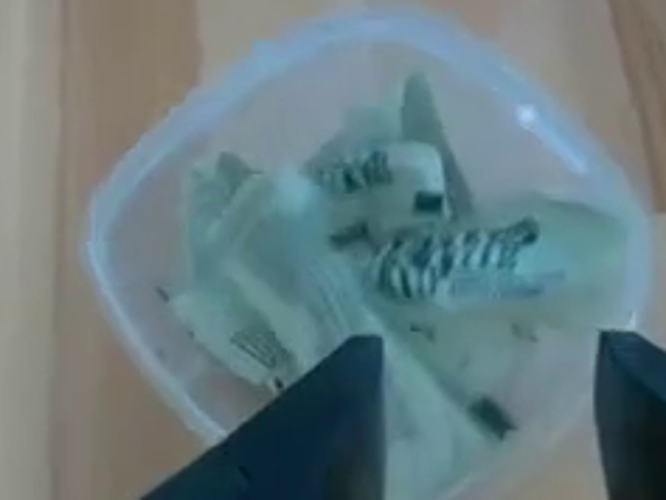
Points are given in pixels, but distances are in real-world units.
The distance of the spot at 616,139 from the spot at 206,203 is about 115 millimetres.
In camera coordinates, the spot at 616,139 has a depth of 227 millimetres.
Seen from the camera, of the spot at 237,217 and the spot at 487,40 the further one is the spot at 487,40.
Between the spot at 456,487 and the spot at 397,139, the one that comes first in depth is the spot at 456,487.
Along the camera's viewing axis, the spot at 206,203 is 166 millimetres out.
